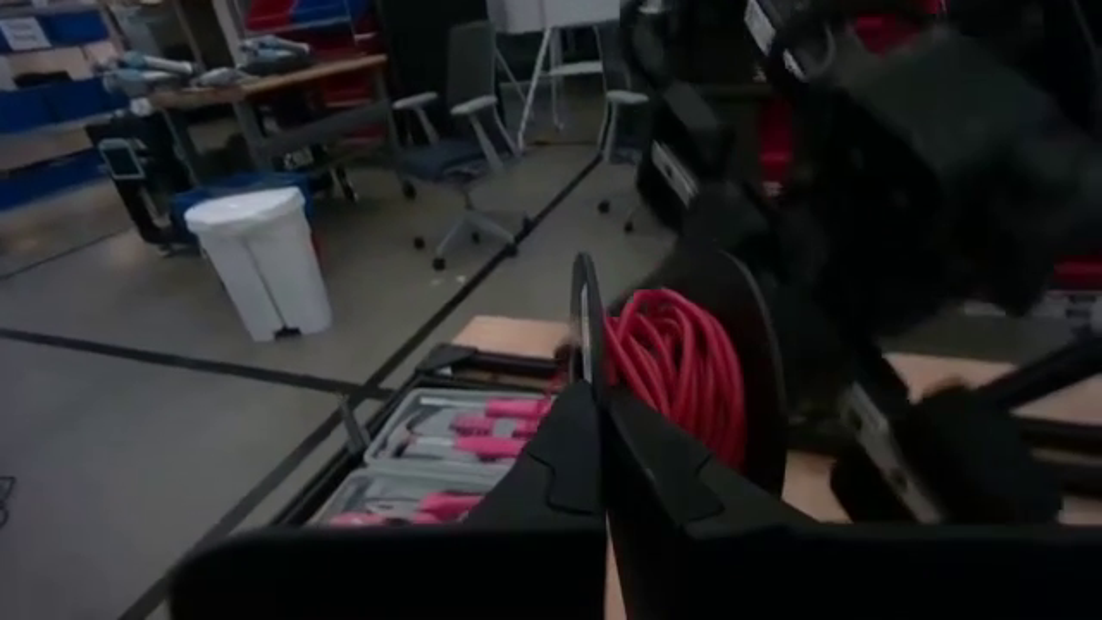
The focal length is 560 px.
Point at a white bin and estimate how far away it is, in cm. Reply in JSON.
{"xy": [250, 226], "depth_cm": 222.0}
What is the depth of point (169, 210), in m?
3.49
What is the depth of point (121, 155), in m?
3.37
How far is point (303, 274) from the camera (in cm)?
245.7
